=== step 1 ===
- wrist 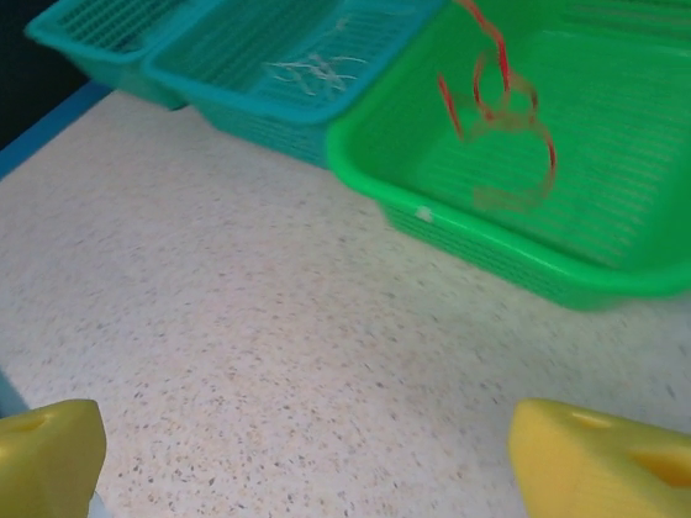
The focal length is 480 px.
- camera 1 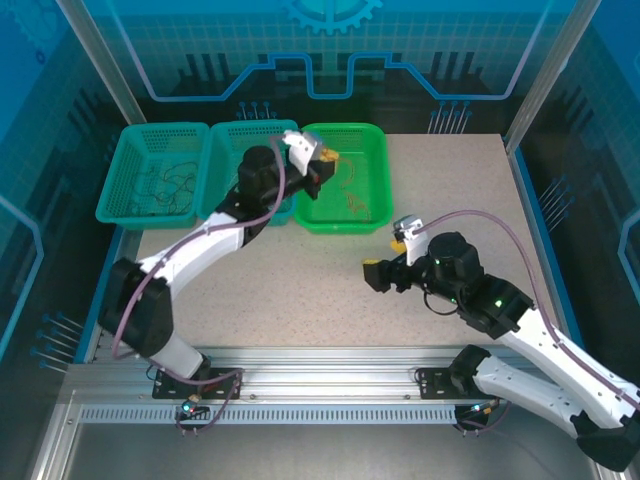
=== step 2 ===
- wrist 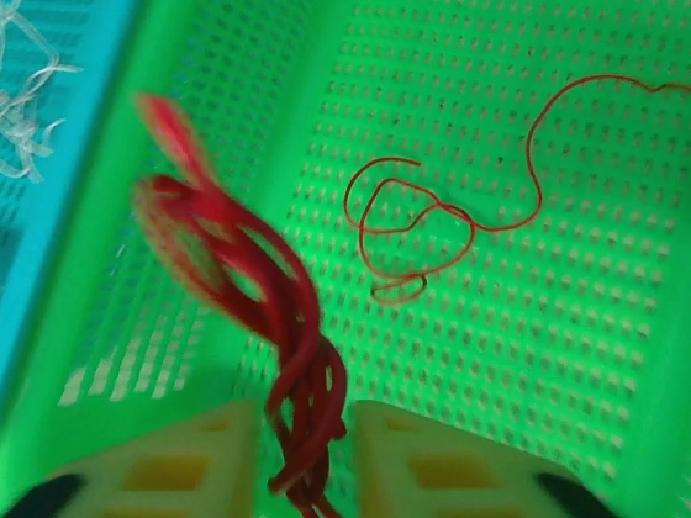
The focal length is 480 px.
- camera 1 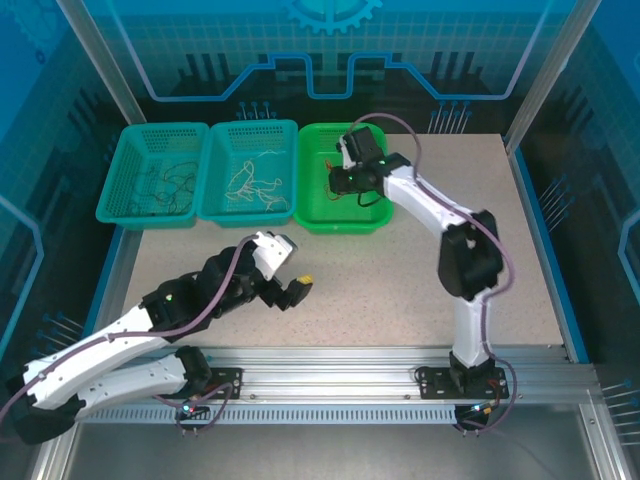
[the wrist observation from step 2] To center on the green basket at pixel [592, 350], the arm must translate right.
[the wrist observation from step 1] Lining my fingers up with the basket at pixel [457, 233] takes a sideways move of 9.6 cm right.
